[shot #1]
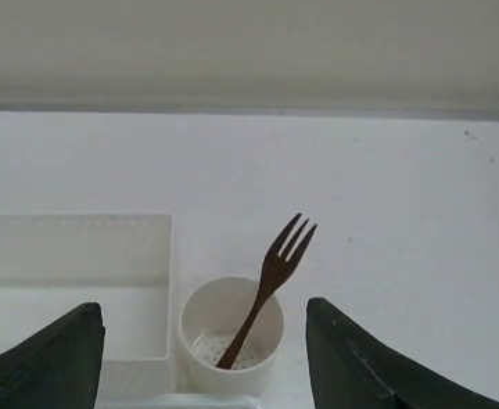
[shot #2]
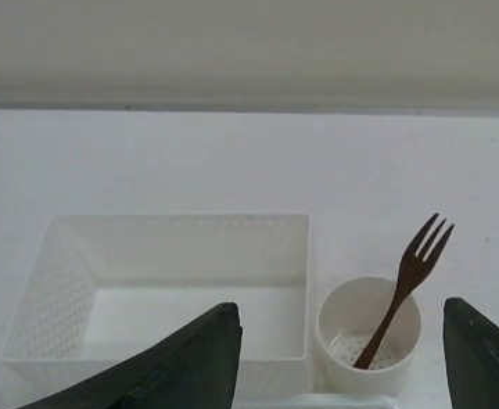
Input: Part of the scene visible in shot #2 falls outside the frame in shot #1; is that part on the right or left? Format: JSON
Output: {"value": "left"}
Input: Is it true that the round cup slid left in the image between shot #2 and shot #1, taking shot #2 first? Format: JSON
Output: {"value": "yes"}
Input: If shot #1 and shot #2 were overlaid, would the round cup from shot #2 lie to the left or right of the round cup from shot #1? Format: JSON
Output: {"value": "right"}
